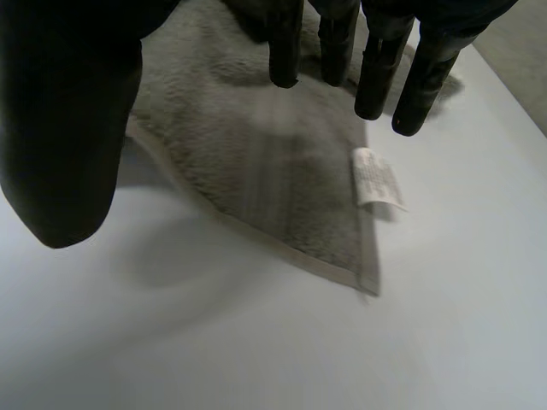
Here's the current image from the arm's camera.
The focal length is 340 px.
Input: Locate a label with one point. Format: JSON
Output: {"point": [378, 178]}
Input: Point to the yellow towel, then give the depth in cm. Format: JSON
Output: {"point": null, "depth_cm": null}
Input: Depth reading at pixel (355, 201) in cm? Format: JSON
Output: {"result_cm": 26.7}
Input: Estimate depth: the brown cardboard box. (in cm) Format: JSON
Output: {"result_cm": null}
Input: Depth to pixel (243, 131), please. (in cm) Format: JSON
Output: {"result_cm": 26.1}
